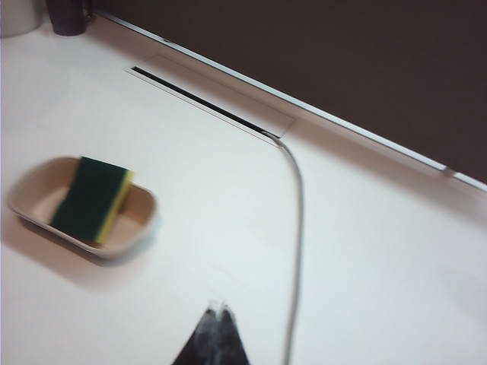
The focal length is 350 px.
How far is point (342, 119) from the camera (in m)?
0.733
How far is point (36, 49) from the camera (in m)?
0.775
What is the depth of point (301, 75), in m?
0.679
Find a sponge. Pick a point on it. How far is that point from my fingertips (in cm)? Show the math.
Where the fingertips would meet: at (215, 316), depth: about 9.6 cm
Sponge: at (85, 214), depth: about 44.5 cm
Ahead = object depth - fingertip depth = 44.5 - 9.6 = 34.9 cm
Right of the fingertips: about -19.9 cm
Down from the fingertips: about 0.6 cm
Straight-line distance = sqrt(ahead^2 + right^2 + down^2) = sqrt(34.9^2 + (-19.9)^2 + 0.6^2) = 40.2 cm
